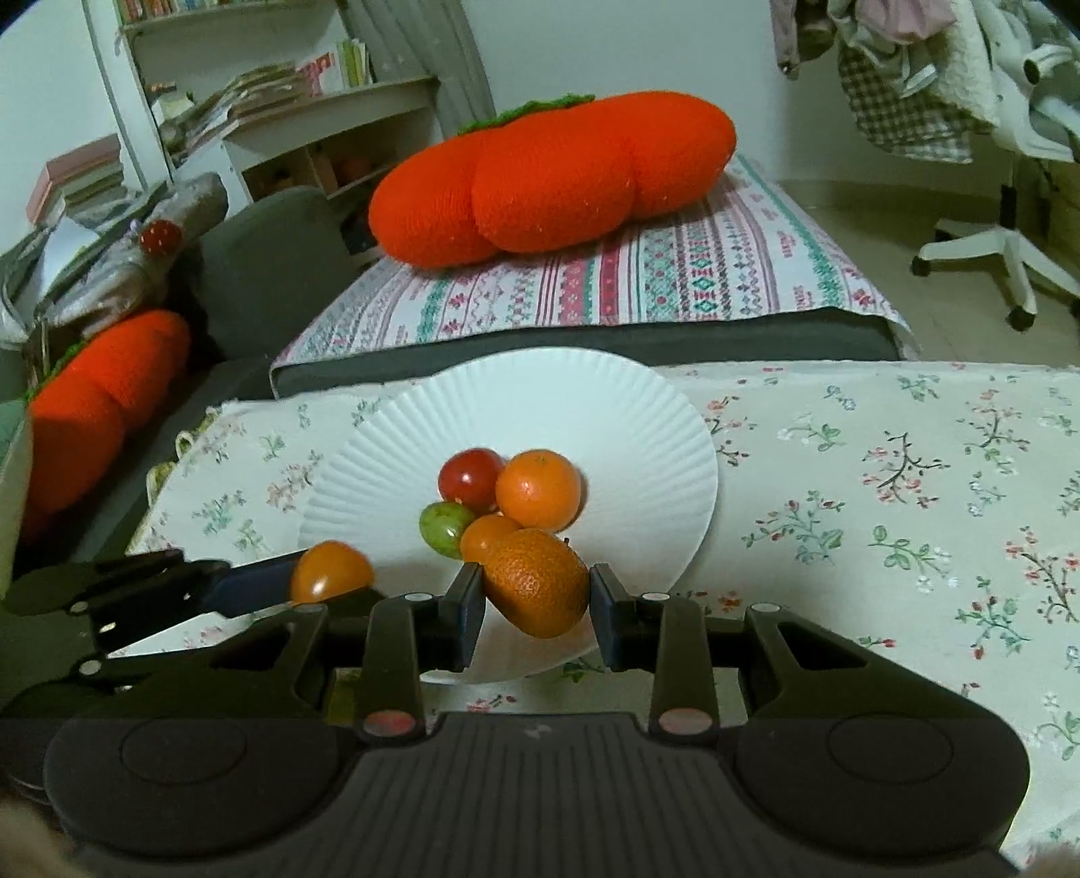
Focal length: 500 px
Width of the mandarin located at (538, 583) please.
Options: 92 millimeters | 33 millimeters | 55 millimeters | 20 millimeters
33 millimeters

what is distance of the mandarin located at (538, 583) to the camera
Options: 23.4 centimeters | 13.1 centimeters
13.1 centimeters

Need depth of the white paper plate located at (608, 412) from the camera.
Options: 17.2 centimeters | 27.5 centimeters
27.5 centimeters

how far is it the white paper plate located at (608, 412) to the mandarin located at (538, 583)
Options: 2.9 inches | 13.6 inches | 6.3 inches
6.3 inches

